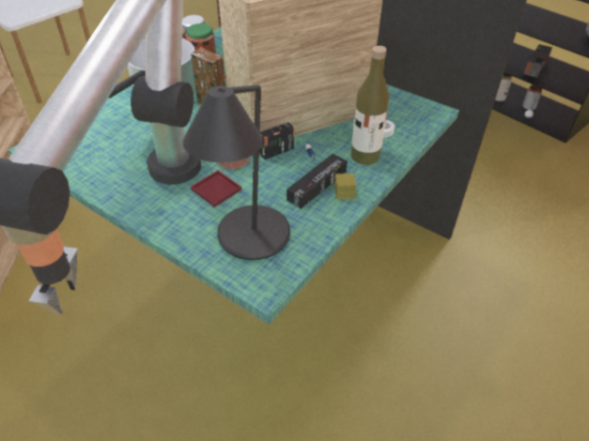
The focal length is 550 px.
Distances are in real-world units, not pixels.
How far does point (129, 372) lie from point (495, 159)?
6.368ft

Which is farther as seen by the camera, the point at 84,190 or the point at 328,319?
the point at 328,319

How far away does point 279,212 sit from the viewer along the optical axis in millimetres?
1271

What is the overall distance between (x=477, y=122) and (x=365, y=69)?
66.1 cm

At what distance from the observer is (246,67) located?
1.31 meters

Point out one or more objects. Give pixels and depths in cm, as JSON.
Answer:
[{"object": "box", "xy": [207, 71], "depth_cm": 149.8}, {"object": "tray", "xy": [216, 188], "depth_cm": 134.9}]

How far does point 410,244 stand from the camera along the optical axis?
2.33 m

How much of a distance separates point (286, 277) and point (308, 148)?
1.381ft

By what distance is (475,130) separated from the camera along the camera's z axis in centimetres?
197.1

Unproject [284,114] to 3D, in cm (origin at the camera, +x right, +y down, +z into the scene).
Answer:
(-2.7, -27.7, 143.4)

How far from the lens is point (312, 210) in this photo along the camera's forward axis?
4.272 feet

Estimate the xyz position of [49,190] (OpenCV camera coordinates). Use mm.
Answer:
(-364, -44, 804)

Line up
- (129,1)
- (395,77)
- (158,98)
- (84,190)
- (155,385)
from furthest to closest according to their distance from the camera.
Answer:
(395,77)
(155,385)
(84,190)
(158,98)
(129,1)

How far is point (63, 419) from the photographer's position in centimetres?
177.1

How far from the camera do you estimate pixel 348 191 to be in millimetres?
1312

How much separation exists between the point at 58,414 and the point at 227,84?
1.21m

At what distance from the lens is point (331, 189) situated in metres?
1.35
